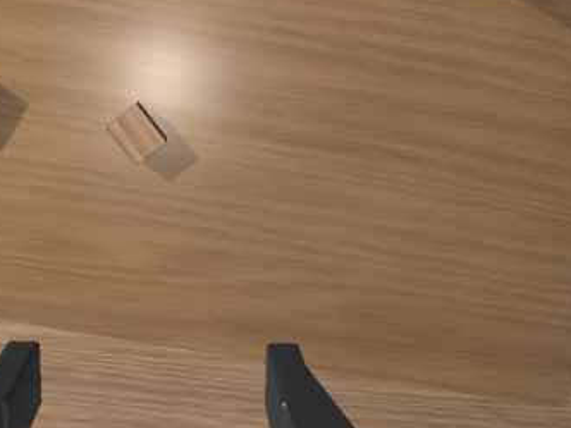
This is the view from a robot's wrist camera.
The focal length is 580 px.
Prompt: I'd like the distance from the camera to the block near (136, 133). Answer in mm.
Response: 410mm or so.

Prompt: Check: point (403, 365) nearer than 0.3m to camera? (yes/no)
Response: No.

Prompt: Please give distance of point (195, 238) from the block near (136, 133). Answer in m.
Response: Roughly 0.102m in a straight line.

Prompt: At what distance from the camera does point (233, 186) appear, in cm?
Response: It's about 46.0cm away.

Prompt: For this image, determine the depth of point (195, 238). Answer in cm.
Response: Its depth is about 46.6cm.

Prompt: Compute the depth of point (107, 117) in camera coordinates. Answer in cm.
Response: It's about 42.6cm away.

